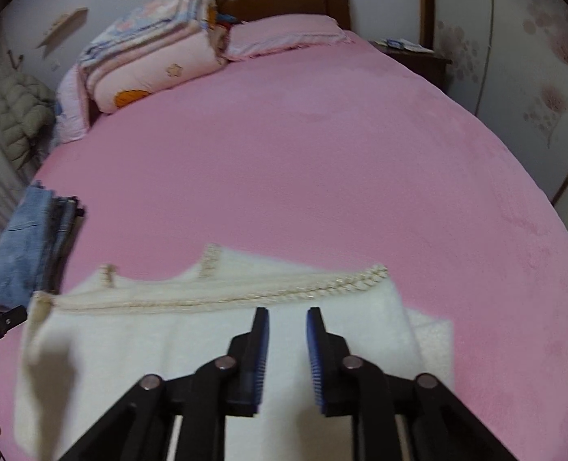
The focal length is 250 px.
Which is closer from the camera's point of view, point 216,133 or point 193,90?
point 216,133

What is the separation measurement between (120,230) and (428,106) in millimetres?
706

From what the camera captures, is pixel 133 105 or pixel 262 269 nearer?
pixel 262 269

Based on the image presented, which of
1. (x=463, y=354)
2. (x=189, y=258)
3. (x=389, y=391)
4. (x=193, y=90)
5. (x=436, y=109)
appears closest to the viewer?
(x=389, y=391)

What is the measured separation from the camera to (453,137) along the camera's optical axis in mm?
389

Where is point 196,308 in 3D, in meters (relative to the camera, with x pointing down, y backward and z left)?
(0.083, -0.247, 0.095)

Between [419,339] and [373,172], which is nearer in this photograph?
[419,339]

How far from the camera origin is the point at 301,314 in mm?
227

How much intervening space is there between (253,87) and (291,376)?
0.740 meters

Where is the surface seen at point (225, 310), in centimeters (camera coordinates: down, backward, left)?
(8.2, -24.1, 6.1)

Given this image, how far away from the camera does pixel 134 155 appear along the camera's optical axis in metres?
0.526

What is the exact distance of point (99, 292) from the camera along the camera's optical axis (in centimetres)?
27.2

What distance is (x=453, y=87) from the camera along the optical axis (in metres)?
1.147

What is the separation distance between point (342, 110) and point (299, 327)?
1.490 ft

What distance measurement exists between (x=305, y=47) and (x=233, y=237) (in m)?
1.122

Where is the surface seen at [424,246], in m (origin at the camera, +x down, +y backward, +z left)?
(0.016, -0.259, -0.165)

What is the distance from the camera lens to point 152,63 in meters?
0.768

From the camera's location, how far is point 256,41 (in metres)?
0.945

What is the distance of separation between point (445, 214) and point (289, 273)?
223 mm

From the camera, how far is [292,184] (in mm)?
355

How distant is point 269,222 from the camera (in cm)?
31.5

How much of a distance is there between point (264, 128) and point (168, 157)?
0.212m

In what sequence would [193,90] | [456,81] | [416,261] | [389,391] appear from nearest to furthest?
1. [389,391]
2. [416,261]
3. [193,90]
4. [456,81]
